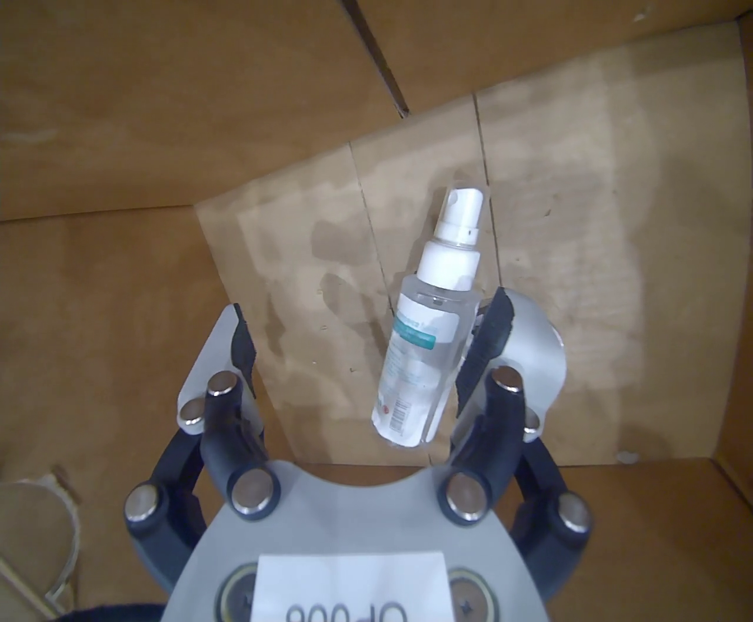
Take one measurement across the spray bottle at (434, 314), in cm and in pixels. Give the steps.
Physical size ≈ 12.3 cm
Edge pixels: (396, 444), (472, 187)
Size in pixels = √((472 − 396)² + (444 − 187)²) = 268 px
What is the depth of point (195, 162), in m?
0.12
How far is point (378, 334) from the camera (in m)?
0.18
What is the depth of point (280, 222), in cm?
17.0
